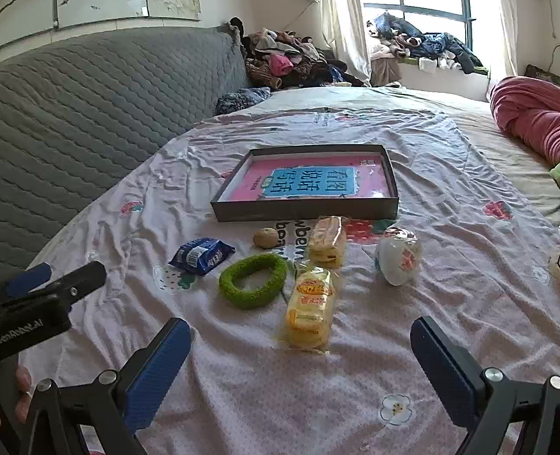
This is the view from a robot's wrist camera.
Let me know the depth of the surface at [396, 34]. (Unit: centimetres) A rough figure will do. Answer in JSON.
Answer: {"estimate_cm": 209}
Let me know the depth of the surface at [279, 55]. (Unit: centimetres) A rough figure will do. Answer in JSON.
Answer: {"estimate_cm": 165}
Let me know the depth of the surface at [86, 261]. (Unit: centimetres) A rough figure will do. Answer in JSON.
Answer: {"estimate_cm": 40}
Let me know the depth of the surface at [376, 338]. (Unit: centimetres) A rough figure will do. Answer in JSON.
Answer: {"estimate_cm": 21}
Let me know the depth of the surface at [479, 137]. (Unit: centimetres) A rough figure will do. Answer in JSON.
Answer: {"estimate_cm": 62}
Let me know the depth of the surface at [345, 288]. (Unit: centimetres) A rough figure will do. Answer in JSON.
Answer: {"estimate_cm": 27}
